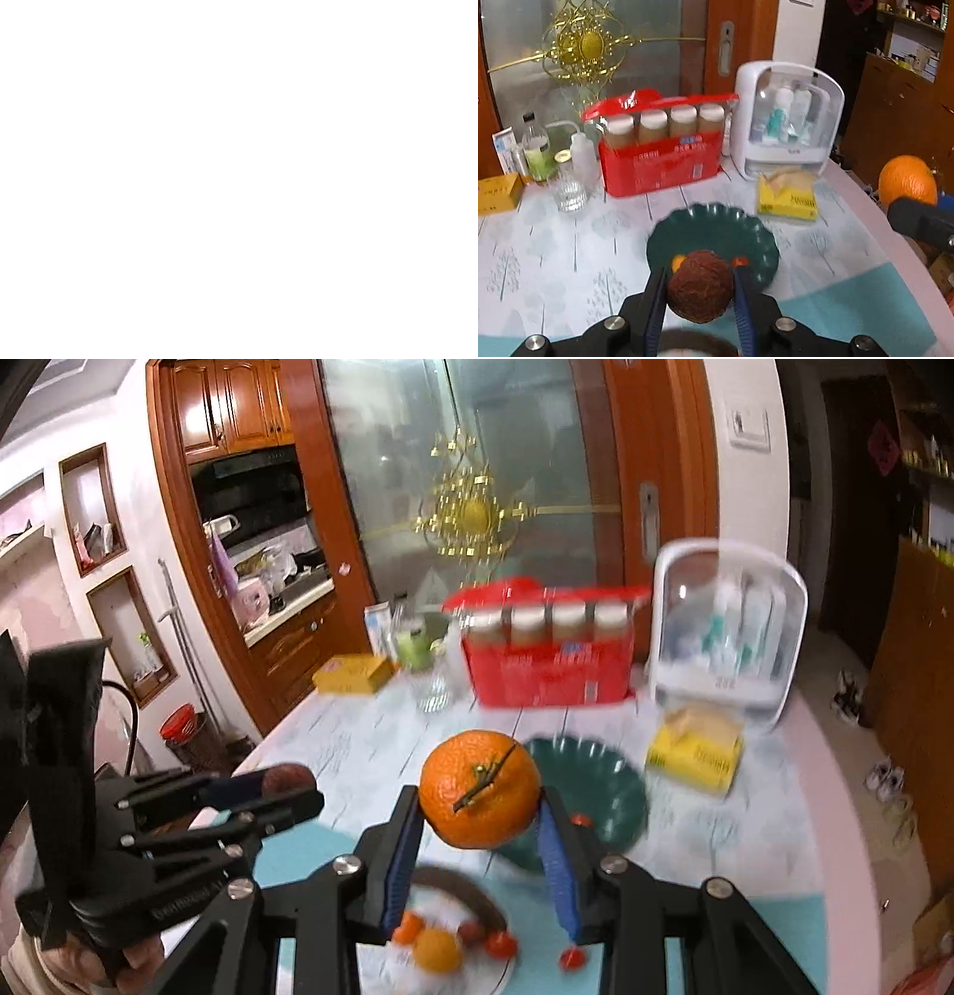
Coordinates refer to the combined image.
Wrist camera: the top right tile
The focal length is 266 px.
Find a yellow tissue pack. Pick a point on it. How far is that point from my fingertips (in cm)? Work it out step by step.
Where the fingertips would meet: pixel (695, 276), depth ≈ 13.1 cm
Yellow tissue pack: pixel (787, 200), depth ≈ 54.3 cm
Ahead = object depth - fingertip depth = 54.3 - 13.1 = 41.2 cm
Right of the fingertips ≈ 19.5 cm
Down from the fingertips ≈ -5.0 cm
Straight-line distance = sqrt(ahead^2 + right^2 + down^2) = sqrt(41.2^2 + 19.5^2 + (-5.0)^2) = 45.9 cm
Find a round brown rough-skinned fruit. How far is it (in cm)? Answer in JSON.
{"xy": [699, 287], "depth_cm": 10.4}
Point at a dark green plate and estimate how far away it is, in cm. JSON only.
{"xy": [712, 232], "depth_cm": 53.1}
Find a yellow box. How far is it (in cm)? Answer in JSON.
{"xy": [491, 195], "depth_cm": 52.5}
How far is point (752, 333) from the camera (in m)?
0.078
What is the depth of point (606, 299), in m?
0.415
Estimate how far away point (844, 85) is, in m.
2.370
